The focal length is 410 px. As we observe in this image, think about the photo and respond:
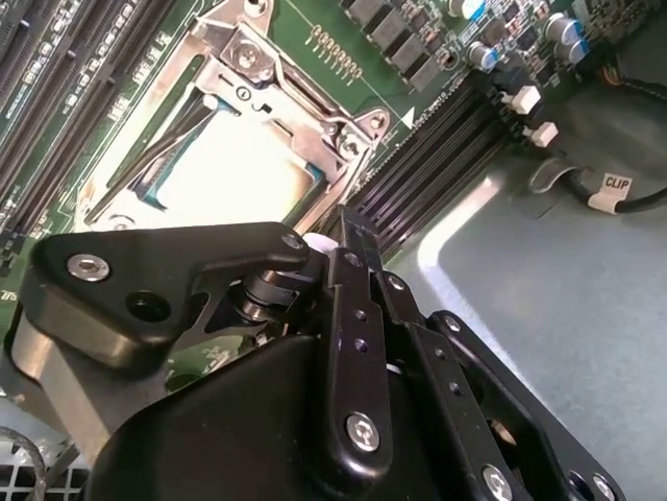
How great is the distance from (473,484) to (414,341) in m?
0.034

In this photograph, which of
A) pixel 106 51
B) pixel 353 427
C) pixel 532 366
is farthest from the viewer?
pixel 532 366

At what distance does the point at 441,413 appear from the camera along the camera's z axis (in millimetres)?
75

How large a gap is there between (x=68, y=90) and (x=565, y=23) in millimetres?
159

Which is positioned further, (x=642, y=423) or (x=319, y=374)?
(x=642, y=423)

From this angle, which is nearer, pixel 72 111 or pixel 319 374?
pixel 319 374

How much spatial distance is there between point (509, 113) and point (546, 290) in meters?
0.066

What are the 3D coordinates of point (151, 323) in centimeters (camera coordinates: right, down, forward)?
(-2.9, 1.2, 6.6)

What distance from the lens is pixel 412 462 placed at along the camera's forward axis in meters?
0.070

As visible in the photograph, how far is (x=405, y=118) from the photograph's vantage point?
0.495 feet

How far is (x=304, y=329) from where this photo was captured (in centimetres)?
10.6

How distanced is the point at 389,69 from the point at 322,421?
0.116 metres

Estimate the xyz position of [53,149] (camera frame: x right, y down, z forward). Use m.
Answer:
(-0.081, -0.029, 0.118)

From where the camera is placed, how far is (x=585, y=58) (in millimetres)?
159

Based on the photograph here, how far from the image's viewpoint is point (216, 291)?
0.092m

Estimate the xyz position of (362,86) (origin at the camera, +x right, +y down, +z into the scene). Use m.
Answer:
(0.010, -0.055, 0.137)

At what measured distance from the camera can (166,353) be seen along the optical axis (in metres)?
0.068

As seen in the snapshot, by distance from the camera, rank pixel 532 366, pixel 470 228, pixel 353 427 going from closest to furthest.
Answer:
pixel 353 427
pixel 532 366
pixel 470 228

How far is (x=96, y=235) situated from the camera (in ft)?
0.245

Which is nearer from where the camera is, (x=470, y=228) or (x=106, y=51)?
(x=106, y=51)

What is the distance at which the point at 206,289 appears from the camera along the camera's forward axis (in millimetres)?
88

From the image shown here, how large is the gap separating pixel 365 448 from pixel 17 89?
0.396 feet

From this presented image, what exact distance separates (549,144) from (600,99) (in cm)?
2.4
